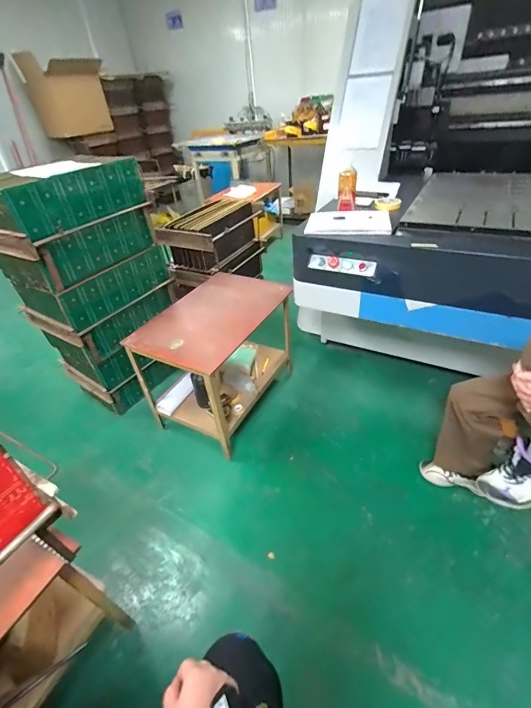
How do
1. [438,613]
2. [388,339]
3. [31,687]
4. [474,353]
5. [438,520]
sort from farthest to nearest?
[388,339], [474,353], [438,520], [438,613], [31,687]

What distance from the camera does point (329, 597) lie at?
1.025 meters

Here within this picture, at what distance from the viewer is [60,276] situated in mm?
1216

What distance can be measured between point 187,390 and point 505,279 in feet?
4.072

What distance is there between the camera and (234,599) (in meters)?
1.034

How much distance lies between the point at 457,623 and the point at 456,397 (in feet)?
2.060

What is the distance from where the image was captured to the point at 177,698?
1.435 feet

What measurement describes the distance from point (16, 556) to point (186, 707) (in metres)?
0.455

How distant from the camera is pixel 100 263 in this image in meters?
1.338

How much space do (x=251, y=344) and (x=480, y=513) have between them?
118.3 cm

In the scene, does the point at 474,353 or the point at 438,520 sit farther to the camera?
the point at 474,353

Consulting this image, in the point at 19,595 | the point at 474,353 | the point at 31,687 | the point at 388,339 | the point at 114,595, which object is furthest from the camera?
the point at 388,339

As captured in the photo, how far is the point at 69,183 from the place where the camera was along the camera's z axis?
114.5cm

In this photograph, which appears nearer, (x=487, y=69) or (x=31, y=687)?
(x=31, y=687)

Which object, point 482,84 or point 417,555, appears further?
point 482,84

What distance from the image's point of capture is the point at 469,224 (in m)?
1.109

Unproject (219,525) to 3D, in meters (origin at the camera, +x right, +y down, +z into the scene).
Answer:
(-0.167, 0.622, 1.219)

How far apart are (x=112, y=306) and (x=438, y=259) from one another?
1233 mm

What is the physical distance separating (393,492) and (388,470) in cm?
8.7

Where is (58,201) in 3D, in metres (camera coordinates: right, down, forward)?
(-0.704, -0.518, 1.143)

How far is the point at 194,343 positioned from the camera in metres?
1.296

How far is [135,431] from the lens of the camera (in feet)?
5.338

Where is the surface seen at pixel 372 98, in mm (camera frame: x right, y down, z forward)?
(515, -1233, 1622)
